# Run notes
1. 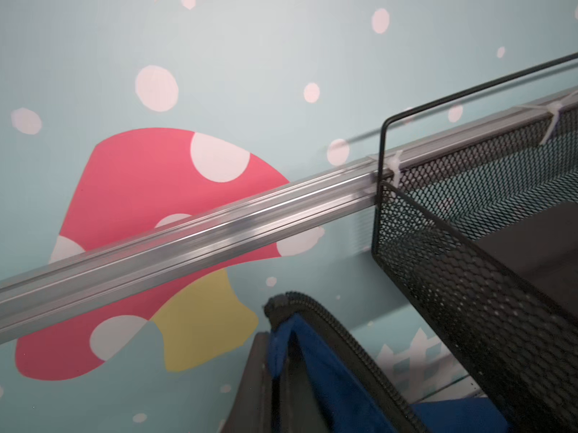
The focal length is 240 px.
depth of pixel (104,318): 203 mm.
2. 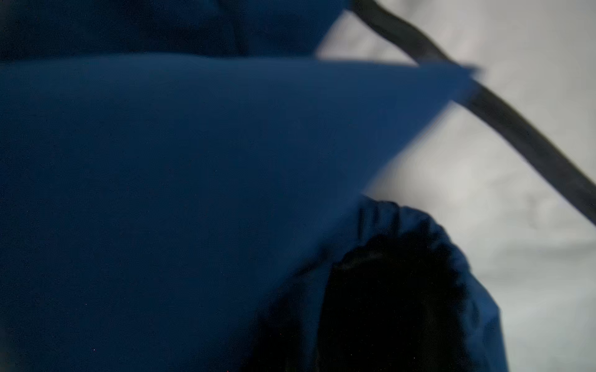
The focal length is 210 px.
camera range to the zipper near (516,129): 96 mm.
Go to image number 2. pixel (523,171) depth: 97 mm.
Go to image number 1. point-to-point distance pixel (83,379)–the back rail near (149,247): 168 mm.
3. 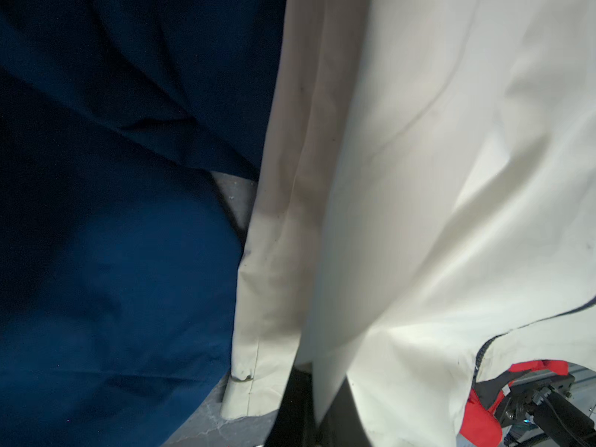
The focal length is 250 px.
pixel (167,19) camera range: 94 mm.
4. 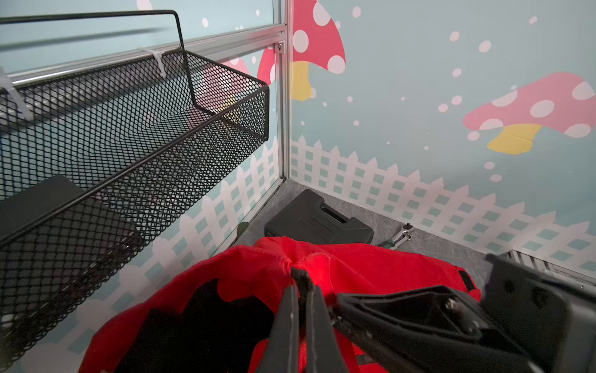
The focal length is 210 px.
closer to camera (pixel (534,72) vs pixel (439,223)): Pixel (534,72).
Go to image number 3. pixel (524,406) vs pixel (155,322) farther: Pixel (524,406).
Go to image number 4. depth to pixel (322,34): 509 mm.
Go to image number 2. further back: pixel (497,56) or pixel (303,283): Pixel (497,56).
